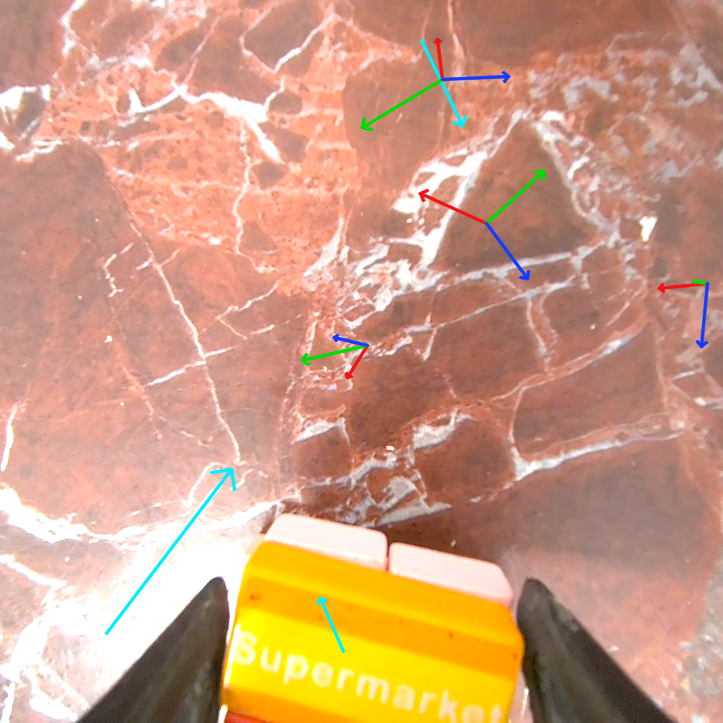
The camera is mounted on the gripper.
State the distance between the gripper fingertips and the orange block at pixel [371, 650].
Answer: About 0.014 metres.
